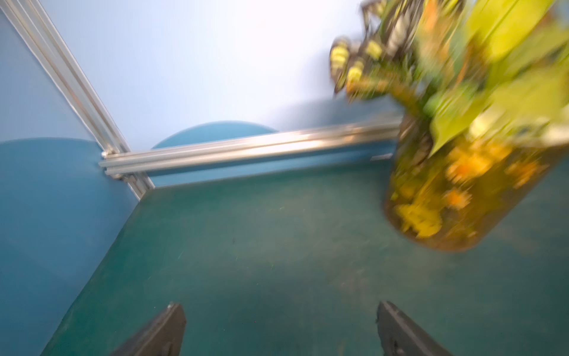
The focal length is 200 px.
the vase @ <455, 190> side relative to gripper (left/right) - right
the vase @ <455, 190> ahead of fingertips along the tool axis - 14.1 cm
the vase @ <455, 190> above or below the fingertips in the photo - above
